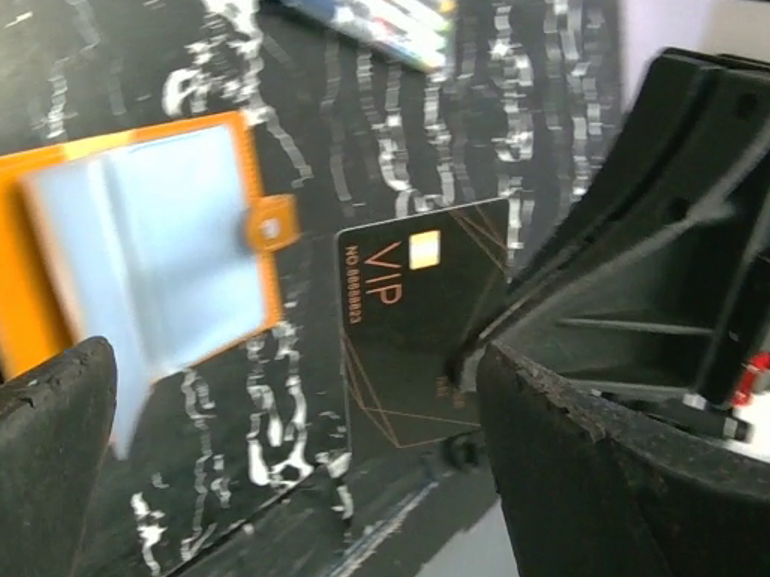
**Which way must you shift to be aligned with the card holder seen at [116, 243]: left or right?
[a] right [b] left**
[b] left

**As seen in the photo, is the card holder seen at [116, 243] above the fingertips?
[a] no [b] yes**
[b] yes

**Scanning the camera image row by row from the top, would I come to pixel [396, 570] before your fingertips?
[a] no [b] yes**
[a] no

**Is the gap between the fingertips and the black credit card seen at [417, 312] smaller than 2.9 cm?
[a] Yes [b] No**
[b] No

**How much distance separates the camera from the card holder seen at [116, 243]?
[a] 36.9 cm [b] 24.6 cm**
[b] 24.6 cm

